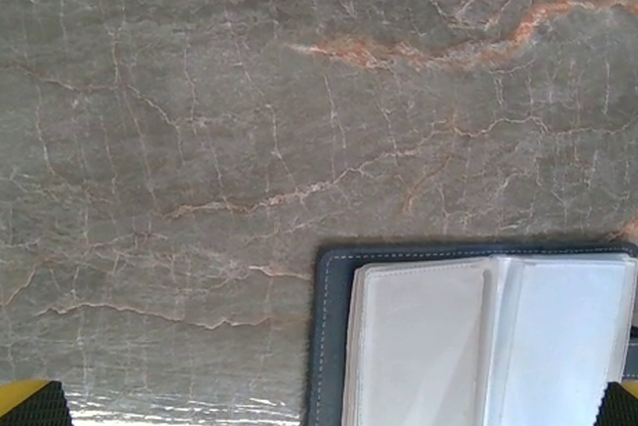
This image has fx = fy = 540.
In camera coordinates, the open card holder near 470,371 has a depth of twenty-two centimetres.
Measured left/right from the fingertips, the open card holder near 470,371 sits six centimetres to the right.
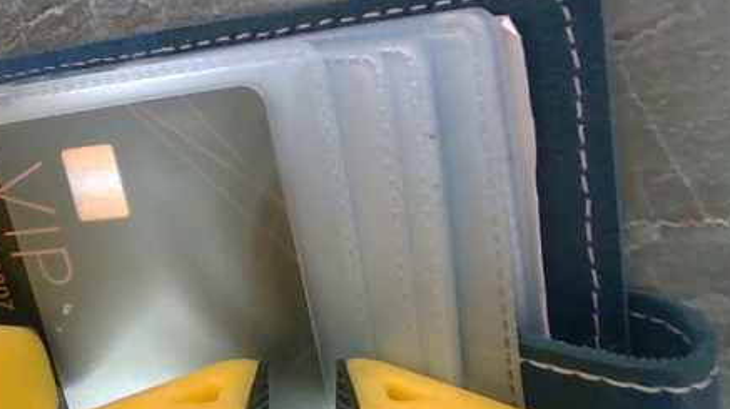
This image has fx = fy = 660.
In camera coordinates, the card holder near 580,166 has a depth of seven centimetres.
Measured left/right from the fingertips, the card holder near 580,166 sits three centimetres to the right.
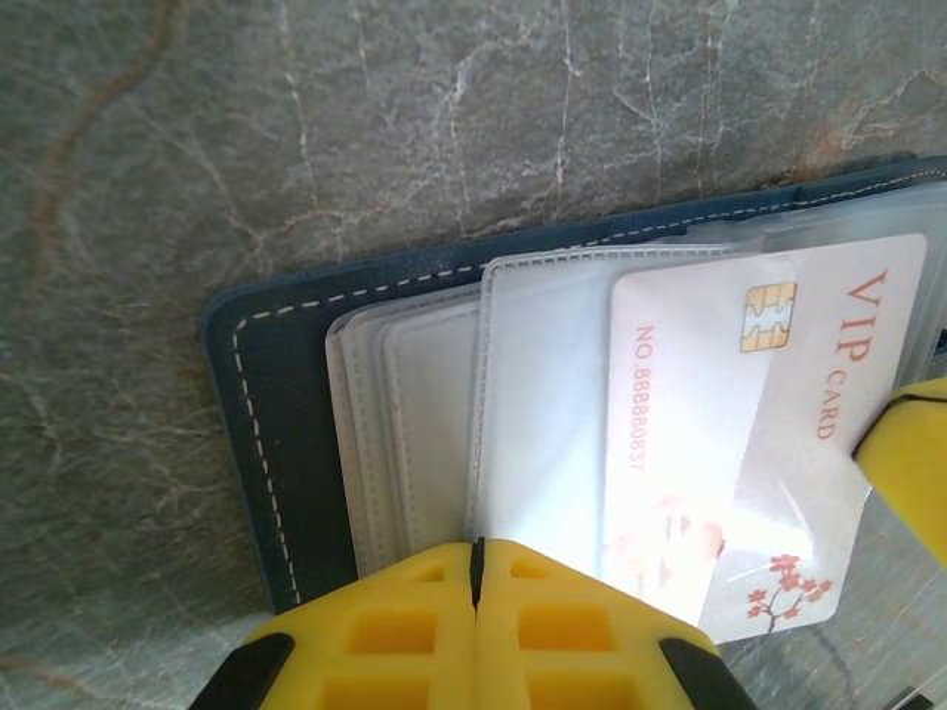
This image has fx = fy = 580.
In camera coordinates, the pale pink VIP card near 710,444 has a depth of ten centimetres.
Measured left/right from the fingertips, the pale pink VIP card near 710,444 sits four centimetres to the right.
